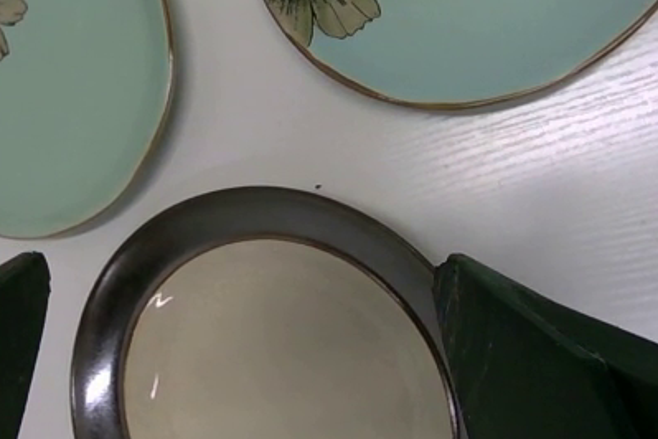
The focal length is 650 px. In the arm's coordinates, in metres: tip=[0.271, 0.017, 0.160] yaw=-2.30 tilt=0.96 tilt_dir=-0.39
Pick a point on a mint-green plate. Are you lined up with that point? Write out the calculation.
Mint-green plate: at (38, 81)
Where the gripper would land, going straight down: (387, 229)
Offset right in the image ≈ -0.211 m
Offset up in the image ≈ 0.083 m
Image right, in the arm's axes = (cos(yaw), sin(yaw)) = (cos(-2.30), sin(-2.30)) = (-0.666, -0.746)
Image up, in the arm's axes = (-sin(yaw), cos(yaw)) = (0.746, -0.666)
Move = offset right * image right + offset up * image up = -0.211 * (-0.666, -0.746) + 0.083 * (0.746, -0.666) = (0.202, 0.102) m
Goal = tip + move = (0.271, 0.017) + (0.202, 0.102) = (0.473, 0.119) m
Distance to move = sqrt(0.202^2 + 0.102^2) = 0.226 m
Lined up (within 0.02 m)? 0.226 >= 0.02, so no
